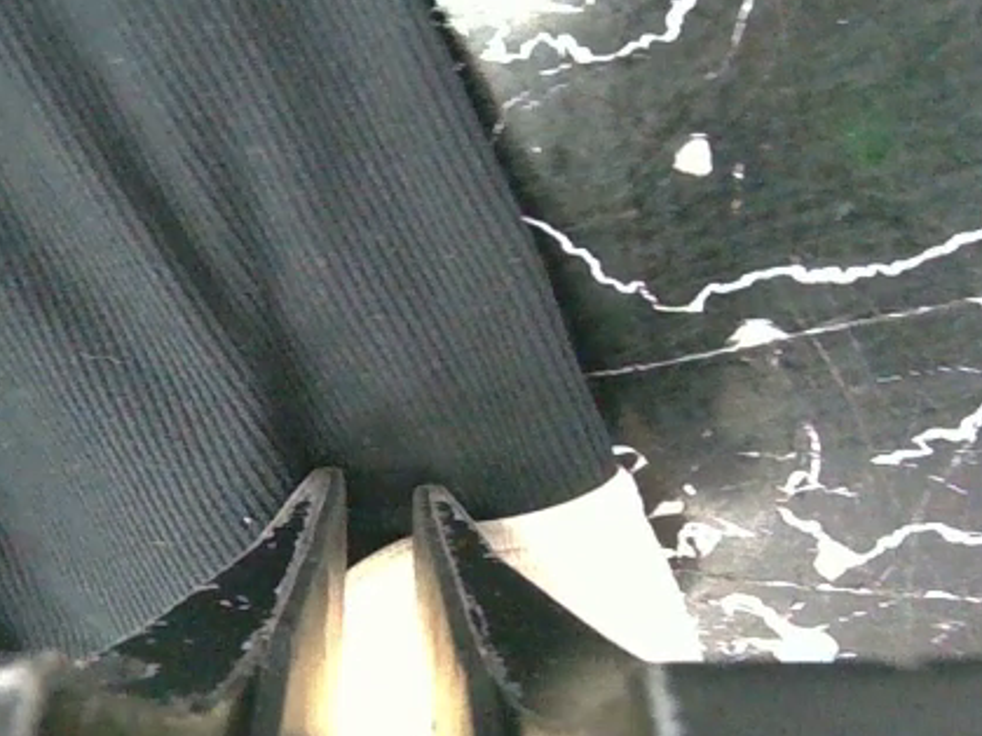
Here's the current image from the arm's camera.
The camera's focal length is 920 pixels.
Project the fingertip-to-black fabric located at <71, 207> vector onto the approach axis: how long is it? -> 1.1 inches
Must the jaws be moved left so they line up with the black fabric located at <71, 207>? Yes or no? -> Yes
